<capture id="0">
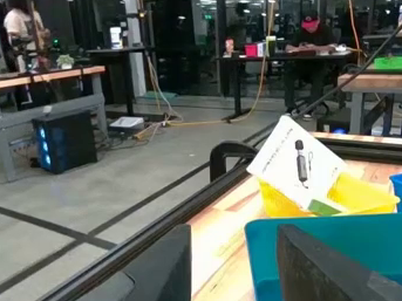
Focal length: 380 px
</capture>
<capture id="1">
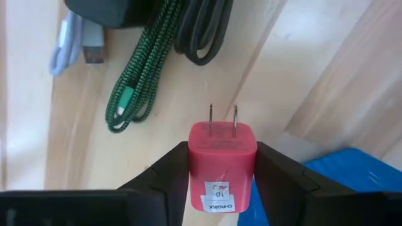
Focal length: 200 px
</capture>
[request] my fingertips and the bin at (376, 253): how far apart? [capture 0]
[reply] 33.0 centimeters
